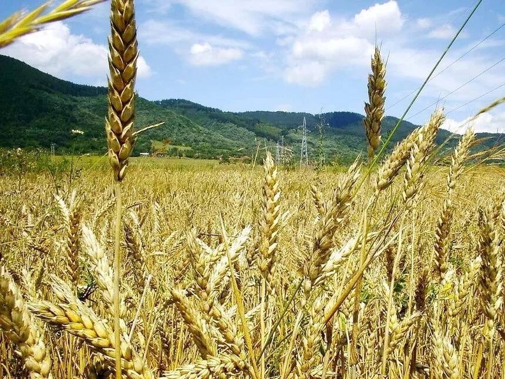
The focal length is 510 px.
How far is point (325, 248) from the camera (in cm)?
33.4
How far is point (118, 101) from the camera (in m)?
0.278
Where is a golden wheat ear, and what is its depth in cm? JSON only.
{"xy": [374, 102], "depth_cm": 40.5}
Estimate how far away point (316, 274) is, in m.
0.339
